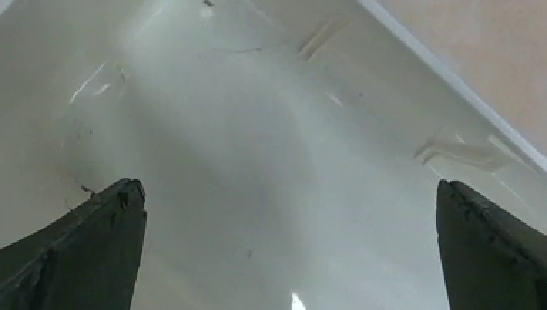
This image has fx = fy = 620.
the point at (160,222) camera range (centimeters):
20.8
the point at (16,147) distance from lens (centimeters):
19.8
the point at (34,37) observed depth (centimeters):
19.2
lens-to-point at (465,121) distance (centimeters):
20.5
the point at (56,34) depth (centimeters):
19.4
